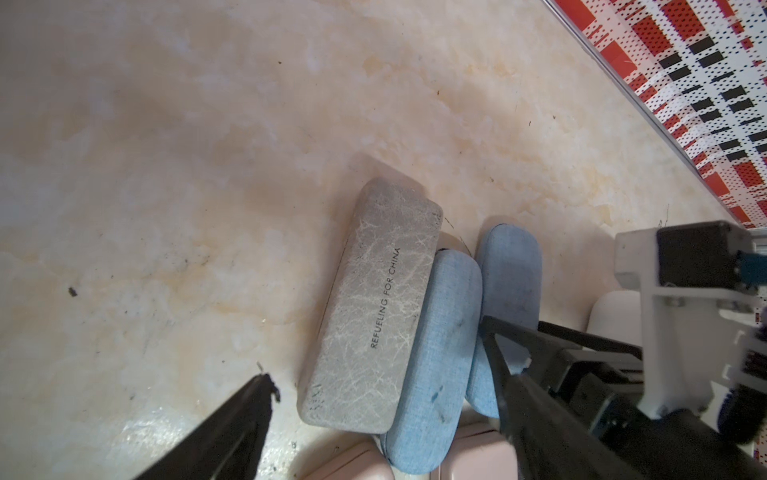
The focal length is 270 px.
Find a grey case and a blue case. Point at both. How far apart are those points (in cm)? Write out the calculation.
Grey case: pixel (352, 375), depth ≈ 17.3 cm
Blue case: pixel (416, 441), depth ≈ 18.9 cm
Difference in the image plane ≈ 6.6 cm
Depth difference = 18.9 − 17.3 = 1.6 cm
Total distance = √(difference in the image plane² + depth difference²) = √(6.6² + 1.6²) = 6.8 cm
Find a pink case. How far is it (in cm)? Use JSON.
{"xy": [480, 455], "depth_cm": 21.3}
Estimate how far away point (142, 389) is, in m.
0.156
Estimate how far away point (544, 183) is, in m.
0.317
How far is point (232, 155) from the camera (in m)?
0.186
